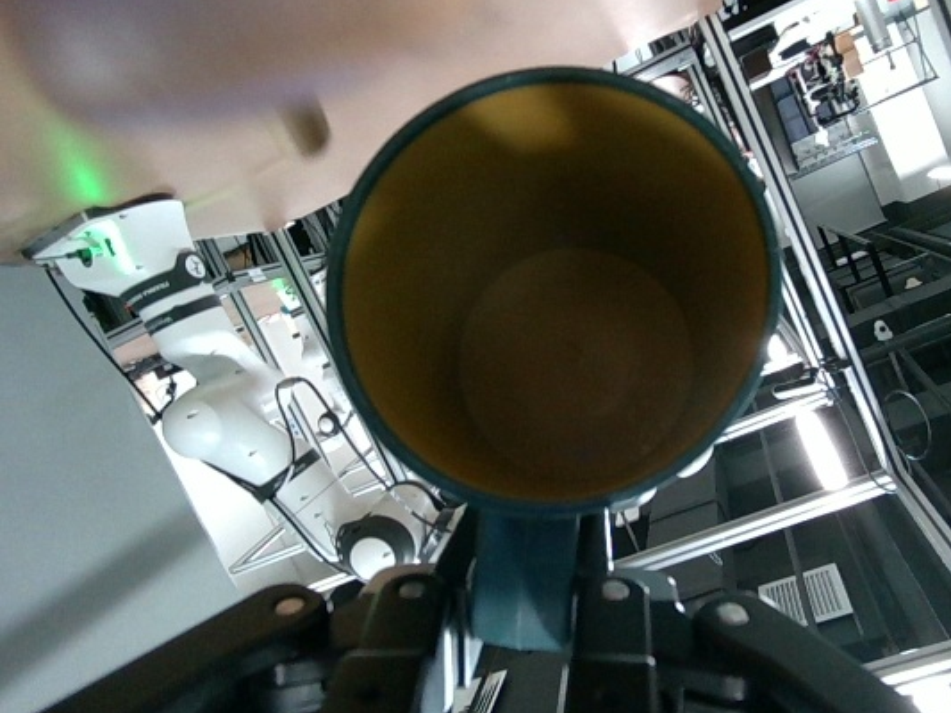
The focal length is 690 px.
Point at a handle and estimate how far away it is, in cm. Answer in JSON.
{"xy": [527, 571], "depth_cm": 12.2}
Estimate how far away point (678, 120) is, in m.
0.117
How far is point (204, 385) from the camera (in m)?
1.059
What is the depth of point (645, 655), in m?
0.094
